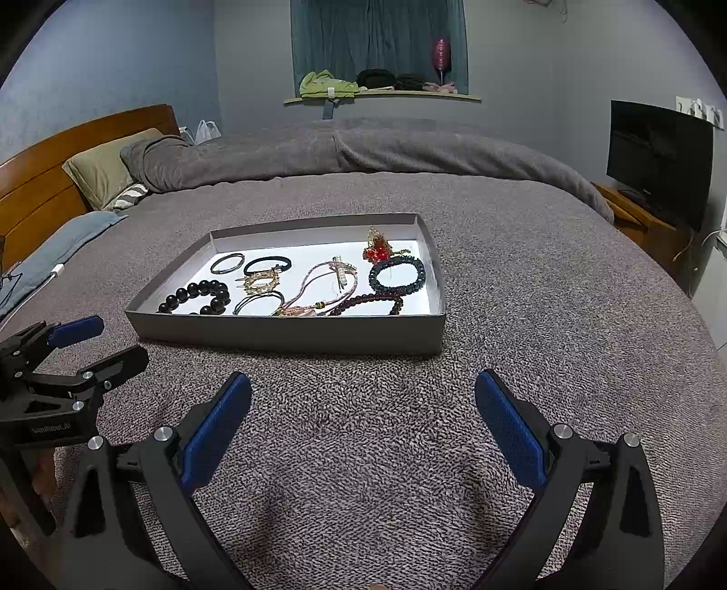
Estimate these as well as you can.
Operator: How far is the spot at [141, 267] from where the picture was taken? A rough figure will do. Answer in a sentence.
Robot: It's roughly 0.38 m from the lens.
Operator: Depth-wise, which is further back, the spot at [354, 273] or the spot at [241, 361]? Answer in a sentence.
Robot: The more distant is the spot at [354, 273].
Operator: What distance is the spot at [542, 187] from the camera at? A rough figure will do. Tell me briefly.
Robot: 0.57 m or so.
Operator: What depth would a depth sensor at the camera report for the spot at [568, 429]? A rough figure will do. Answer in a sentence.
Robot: I'd estimate 0.06 m.
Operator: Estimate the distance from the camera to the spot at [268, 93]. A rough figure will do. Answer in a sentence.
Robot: The depth is 1.85 m.
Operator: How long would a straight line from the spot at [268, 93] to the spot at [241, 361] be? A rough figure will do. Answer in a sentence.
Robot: It's about 2.55 m.
